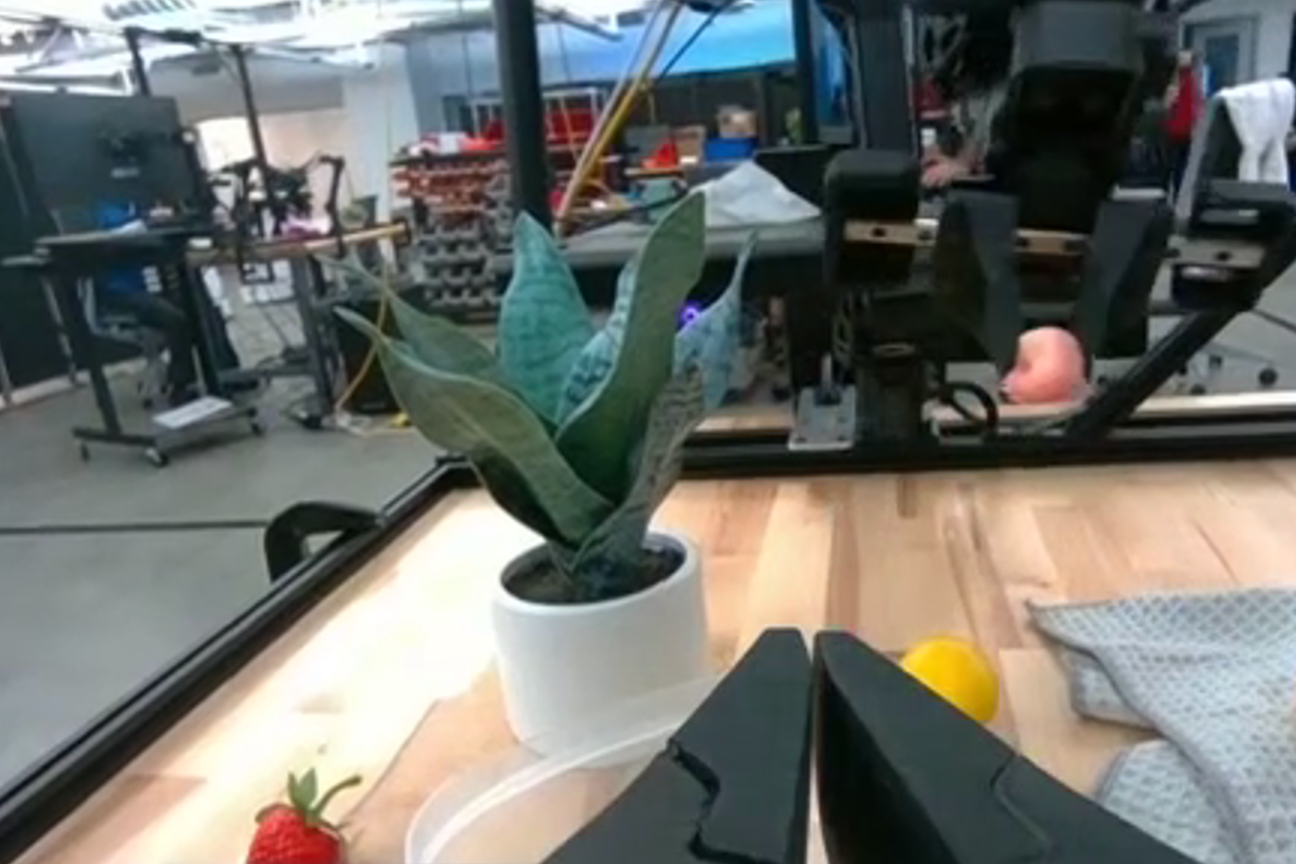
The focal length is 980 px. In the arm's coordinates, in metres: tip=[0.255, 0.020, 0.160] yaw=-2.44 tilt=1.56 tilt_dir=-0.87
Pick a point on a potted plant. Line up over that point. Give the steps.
Potted plant: at (568, 412)
Spot straight below the gripper: below the image
Gap right in the image ≈ -0.076 m
Gap up in the image ≈ 0.291 m
Image right, in the arm's axes = (cos(yaw), sin(yaw)) = (cos(-2.44), sin(-2.44)) = (-0.764, -0.645)
Image up, in the arm's axes = (-sin(yaw), cos(yaw)) = (0.645, -0.764)
Move = gap right × image right + gap up × image up = -0.076 × (-0.764, -0.645) + 0.291 × (0.645, -0.764) = (0.246, -0.173) m
New position = tip + move = (0.255, 0.020) + (0.246, -0.173) = (0.501, -0.153) m
Distance to move = √(0.246² + (-0.173)²) = 0.301 m
Lined up before the move (within 0.02 m)? 0.301 ≥ 0.02, so no
